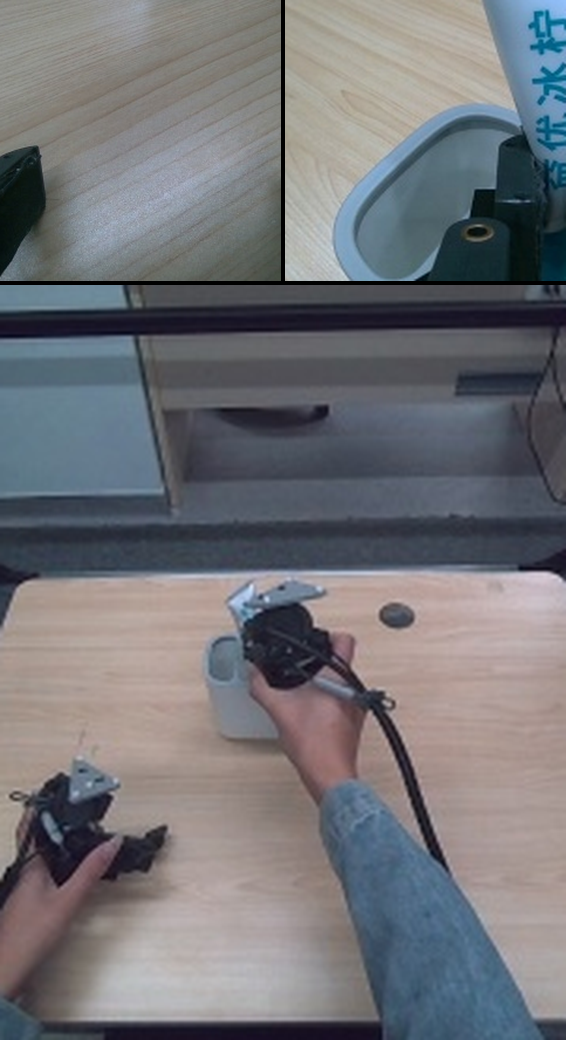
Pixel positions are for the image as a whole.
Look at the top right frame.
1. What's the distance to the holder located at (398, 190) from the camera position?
roughly 14.8 cm
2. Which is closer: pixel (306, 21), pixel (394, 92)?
pixel (394, 92)
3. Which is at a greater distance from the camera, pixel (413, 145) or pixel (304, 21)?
pixel (304, 21)
